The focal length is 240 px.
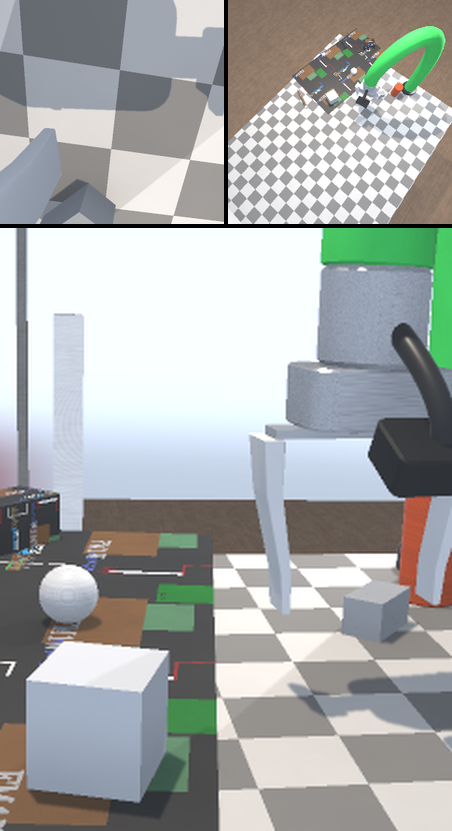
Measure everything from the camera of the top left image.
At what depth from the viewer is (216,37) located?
0.409ft

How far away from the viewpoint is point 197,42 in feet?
0.417

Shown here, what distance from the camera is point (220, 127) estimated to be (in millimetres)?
145

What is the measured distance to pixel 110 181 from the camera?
0.571 ft

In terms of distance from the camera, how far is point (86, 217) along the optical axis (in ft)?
0.506

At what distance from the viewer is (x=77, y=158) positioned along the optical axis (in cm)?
16.9

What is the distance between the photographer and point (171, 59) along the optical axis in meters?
0.133

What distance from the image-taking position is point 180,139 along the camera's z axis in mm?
152

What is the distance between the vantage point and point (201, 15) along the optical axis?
12.2 cm
